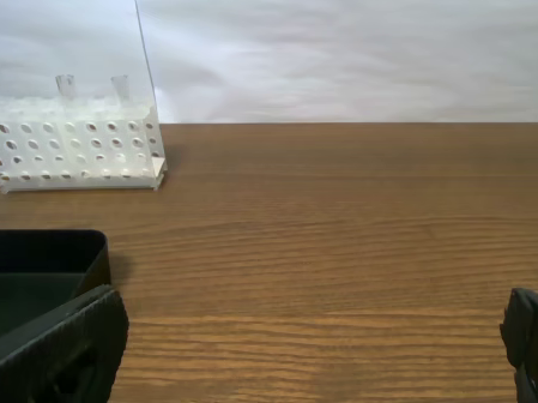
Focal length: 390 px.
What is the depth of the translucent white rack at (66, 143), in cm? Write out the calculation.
Actual span ≈ 12.7 cm
Opposite edges: (65, 76), (68, 188)
Apparent span = √((68 − 65)² + (188 − 76)²) = 112 px
Distance = focal length × actual span ÷ apparent span = 390 × 12.7 ÷ 112 = 44.2 cm
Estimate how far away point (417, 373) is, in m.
0.270
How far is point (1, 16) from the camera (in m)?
0.526
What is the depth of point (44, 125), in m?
0.411
